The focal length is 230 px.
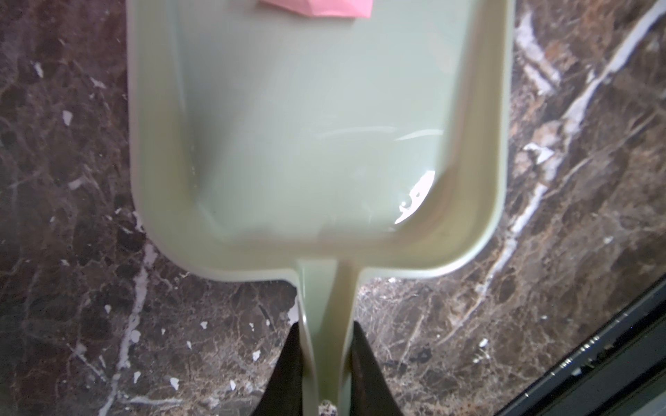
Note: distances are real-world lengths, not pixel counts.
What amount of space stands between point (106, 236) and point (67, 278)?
35 mm

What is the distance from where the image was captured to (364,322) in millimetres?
129

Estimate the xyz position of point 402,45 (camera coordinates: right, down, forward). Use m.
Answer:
(0.029, -0.057, 0.091)

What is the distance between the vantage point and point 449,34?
9.1 centimetres

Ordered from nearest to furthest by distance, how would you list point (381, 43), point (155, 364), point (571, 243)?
1. point (381, 43)
2. point (571, 243)
3. point (155, 364)

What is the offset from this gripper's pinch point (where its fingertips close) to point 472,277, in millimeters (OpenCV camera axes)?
(77, -14, 27)

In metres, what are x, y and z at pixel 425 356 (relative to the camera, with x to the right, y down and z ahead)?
(0.057, 0.083, 0.133)

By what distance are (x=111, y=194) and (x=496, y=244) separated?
0.633 ft

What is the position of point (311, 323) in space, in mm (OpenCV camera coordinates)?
(-5, 36, 73)

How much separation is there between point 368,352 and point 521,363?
12.1 centimetres

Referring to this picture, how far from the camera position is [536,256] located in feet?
0.388

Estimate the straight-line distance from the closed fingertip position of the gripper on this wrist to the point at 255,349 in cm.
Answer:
6.4

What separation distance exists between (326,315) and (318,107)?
7.2 centimetres

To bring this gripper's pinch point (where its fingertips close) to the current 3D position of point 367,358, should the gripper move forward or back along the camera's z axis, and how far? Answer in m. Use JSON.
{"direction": "back", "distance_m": 0.022}

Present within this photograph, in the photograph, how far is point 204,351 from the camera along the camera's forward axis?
136mm

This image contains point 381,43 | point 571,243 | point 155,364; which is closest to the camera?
point 381,43

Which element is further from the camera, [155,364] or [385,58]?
[155,364]

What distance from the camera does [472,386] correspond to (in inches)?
5.41

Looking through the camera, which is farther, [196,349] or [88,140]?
[196,349]

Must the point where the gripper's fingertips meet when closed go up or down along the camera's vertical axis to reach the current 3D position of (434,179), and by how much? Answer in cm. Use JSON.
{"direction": "up", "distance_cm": 6.0}

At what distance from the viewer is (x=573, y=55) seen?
97 millimetres

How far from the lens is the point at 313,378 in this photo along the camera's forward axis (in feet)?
0.230

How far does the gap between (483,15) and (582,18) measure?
4.1 centimetres

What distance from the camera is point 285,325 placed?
0.130 m

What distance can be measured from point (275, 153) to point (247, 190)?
0.058 feet

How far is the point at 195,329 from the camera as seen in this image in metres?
0.132

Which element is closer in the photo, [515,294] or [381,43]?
[381,43]
